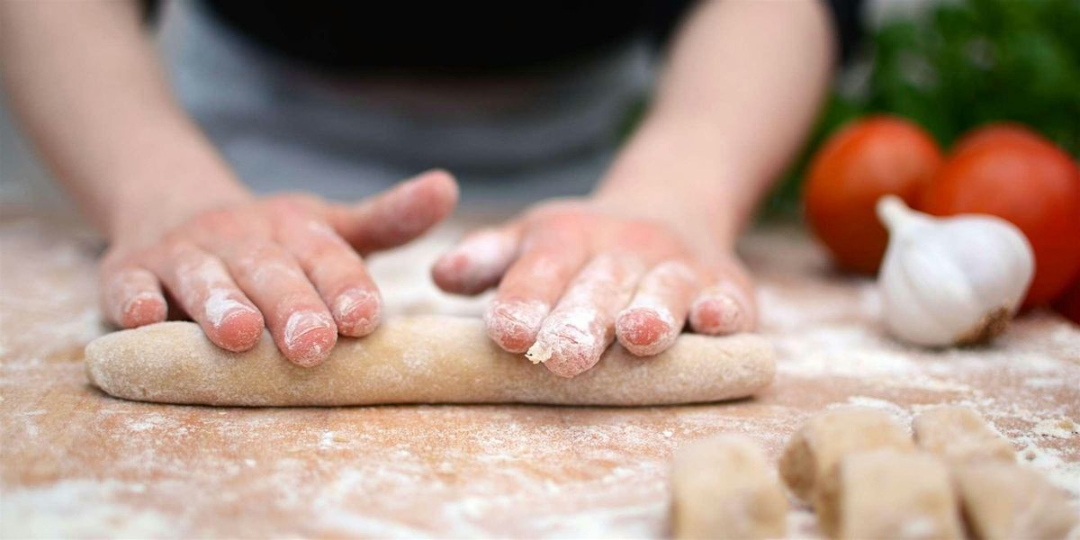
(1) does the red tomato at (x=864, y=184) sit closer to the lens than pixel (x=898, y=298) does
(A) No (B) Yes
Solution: A
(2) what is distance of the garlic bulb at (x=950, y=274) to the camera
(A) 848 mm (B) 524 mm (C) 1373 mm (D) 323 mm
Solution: B
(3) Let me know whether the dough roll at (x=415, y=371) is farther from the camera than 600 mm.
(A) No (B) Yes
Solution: A
